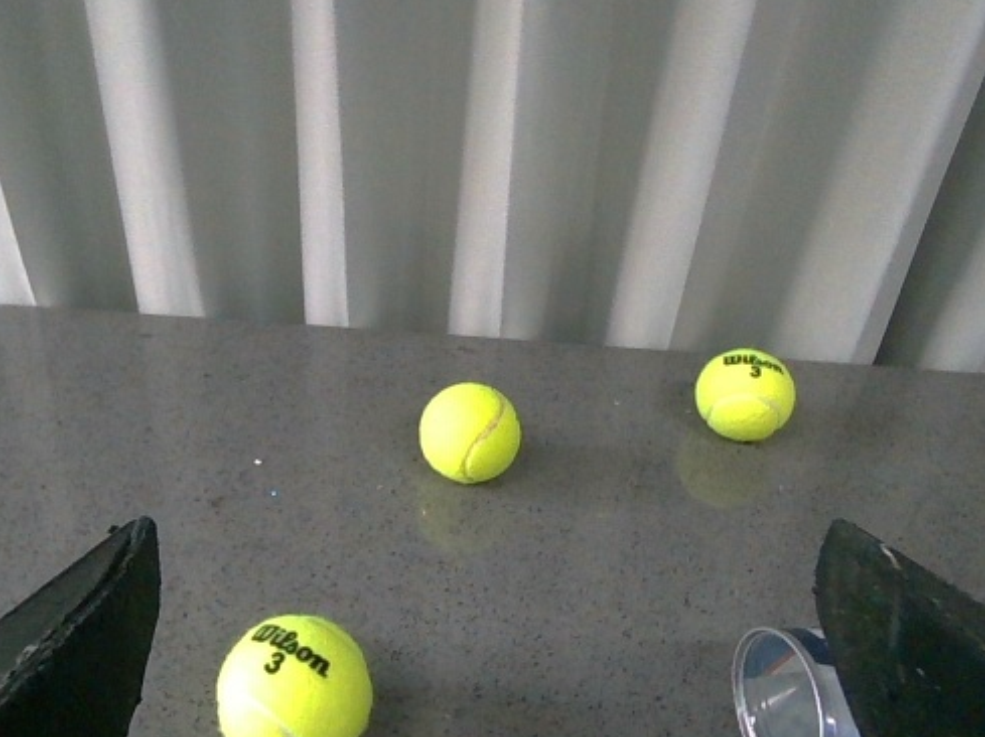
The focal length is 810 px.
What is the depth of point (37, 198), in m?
0.70
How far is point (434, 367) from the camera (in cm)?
67.4
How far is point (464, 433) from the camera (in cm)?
51.3
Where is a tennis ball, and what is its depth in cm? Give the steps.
Pixel: (293, 693)
Edge pixels: (216, 696), (373, 696)
Apparent size = 373 - 216 = 157 px
Real size ~ 6.7 cm
Distance = focal length * real size / apparent size = 810 * 6.7 / 157 = 34.6 cm
